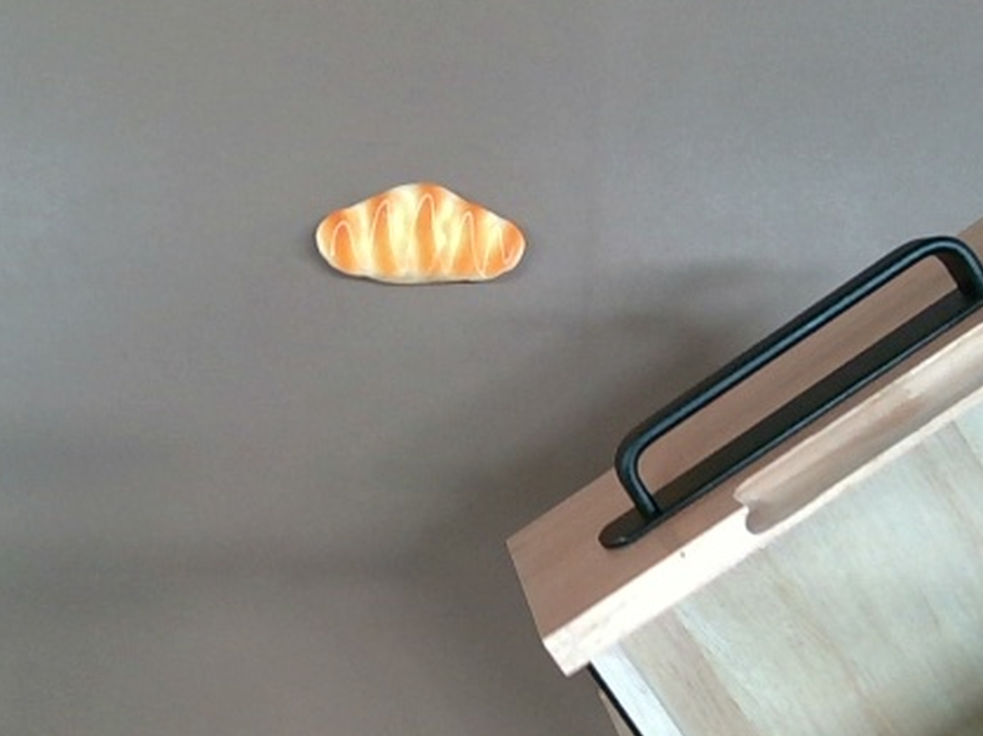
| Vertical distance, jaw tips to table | 47.1cm |
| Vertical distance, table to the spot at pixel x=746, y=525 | 29.3cm |
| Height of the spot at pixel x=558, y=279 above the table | 0.0cm |
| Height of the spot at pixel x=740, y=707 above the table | 21.2cm |
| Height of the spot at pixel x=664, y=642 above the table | 21.4cm |
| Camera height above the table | 62.6cm |
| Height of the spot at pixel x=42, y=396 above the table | 0.0cm |
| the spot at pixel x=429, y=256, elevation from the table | 1.7cm |
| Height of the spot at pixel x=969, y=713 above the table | 21.9cm |
